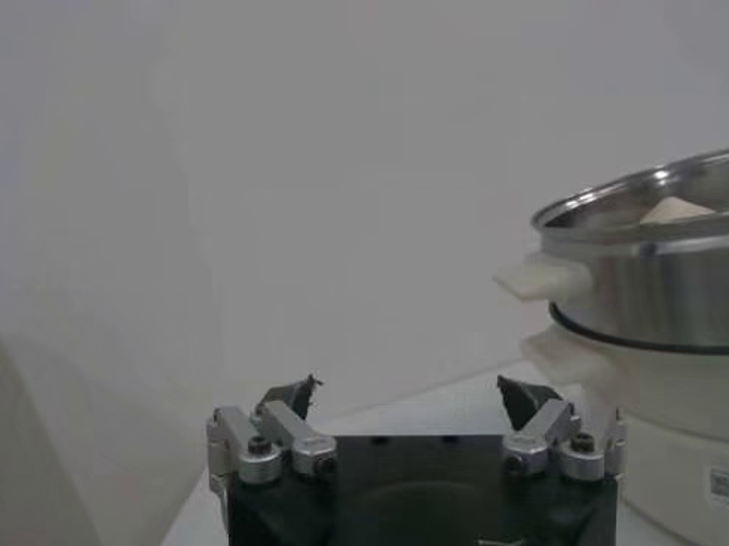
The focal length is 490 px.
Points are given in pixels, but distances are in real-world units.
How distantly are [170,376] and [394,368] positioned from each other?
0.301 meters

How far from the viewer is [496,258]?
0.637 metres

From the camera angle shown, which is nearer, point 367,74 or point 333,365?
point 367,74

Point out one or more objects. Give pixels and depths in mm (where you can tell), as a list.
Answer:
- baozi [676,211]
- steamer [713,321]: 246 mm

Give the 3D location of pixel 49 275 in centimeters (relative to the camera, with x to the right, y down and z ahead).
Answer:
(-40.0, 0.3, 63.0)

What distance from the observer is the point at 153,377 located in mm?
661

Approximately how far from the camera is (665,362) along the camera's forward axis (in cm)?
27.2

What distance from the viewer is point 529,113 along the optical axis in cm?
60.0

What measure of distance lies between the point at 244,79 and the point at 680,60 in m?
0.535

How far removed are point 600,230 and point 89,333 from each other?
0.625 metres

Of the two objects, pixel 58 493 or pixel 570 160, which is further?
pixel 58 493

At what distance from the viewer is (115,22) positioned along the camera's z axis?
0.571 meters

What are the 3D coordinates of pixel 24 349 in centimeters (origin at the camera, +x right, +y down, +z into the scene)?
(-44.5, 10.0, 64.9)

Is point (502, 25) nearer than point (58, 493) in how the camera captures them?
Yes

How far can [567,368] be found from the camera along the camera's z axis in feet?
1.058

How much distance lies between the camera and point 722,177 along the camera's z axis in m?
0.419

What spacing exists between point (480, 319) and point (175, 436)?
44.8cm

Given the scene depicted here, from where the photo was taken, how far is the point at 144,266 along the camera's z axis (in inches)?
24.78
